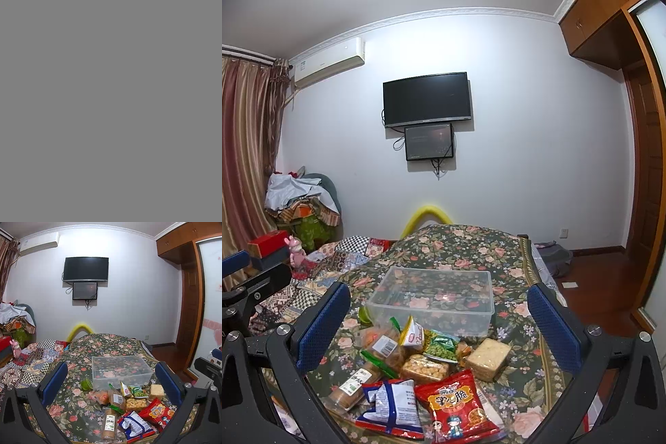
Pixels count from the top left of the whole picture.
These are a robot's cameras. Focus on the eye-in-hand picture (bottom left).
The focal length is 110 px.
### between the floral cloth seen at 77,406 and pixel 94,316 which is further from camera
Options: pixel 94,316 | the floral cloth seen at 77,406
pixel 94,316

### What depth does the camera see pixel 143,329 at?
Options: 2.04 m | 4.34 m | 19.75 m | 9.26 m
2.04 m

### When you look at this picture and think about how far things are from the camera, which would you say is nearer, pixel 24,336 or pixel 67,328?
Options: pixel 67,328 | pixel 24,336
pixel 24,336

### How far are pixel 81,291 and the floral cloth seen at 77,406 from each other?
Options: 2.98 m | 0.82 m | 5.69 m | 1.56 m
1.56 m

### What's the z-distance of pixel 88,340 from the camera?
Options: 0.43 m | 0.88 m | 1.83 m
0.88 m

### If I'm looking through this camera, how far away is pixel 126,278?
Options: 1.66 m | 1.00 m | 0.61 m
1.66 m

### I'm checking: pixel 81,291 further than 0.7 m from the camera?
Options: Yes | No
Yes

